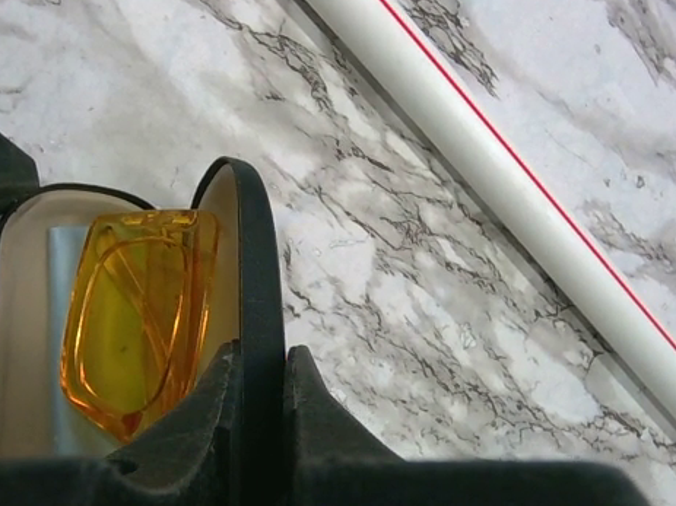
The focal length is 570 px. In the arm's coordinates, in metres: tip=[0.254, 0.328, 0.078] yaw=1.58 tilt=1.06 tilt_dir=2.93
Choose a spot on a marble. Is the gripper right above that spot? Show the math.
Marble: pixel (133, 56)
Going straight down, the gripper lands at: (216, 364)
Gap right in the picture ~ -0.033 m
Gap up in the picture ~ 0.110 m
Picture right, in the arm's axes = (cos(yaw), sin(yaw)) = (cos(1.58), sin(1.58)) = (-0.009, 1.000)
Picture up, in the arm's axes = (-sin(yaw), cos(yaw)) = (-1.000, -0.009)
Move = gap right * picture right + gap up * picture up = -0.033 * (-0.009, 1.000) + 0.110 * (-1.000, -0.009) = (-0.110, -0.034) m
Goal = tip + move = (0.254, 0.328) + (-0.110, -0.034) = (0.144, 0.294) m
Length of the move = sqrt((-0.110)**2 + (-0.034)**2) = 0.115 m
Lined up (within 0.02 m)? 0.115 >= 0.02, so no
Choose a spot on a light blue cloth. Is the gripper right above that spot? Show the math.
Light blue cloth: pixel (78, 438)
Going straight down, the gripper lands at: (216, 364)
Gap right in the picture ~ -0.046 m
Gap up in the picture ~ -0.023 m
Picture right, in the arm's axes = (cos(yaw), sin(yaw)) = (cos(1.58), sin(1.58)) = (-0.009, 1.000)
Picture up, in the arm's axes = (-sin(yaw), cos(yaw)) = (-1.000, -0.009)
Move = gap right * picture right + gap up * picture up = -0.046 * (-0.009, 1.000) + (-0.023) * (-1.000, -0.009) = (0.023, -0.046) m
Goal = tip + move = (0.254, 0.328) + (0.023, -0.046) = (0.277, 0.282) m
Length of the move = sqrt(0.023**2 + (-0.046)**2) = 0.051 m
Lined up (within 0.02 m)? 0.051 >= 0.02, so no
